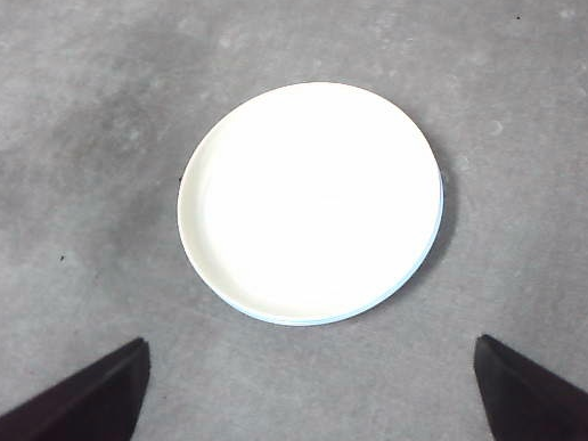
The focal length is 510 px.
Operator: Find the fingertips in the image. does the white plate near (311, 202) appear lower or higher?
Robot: Higher.
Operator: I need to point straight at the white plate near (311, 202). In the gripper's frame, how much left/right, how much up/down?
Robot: Left: 0.1 cm and down: 5.8 cm.
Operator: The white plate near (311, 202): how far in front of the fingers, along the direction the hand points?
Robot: 29.3 cm.
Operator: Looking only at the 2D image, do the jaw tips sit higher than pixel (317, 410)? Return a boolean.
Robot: True.
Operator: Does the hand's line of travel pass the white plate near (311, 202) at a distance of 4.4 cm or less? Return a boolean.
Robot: False
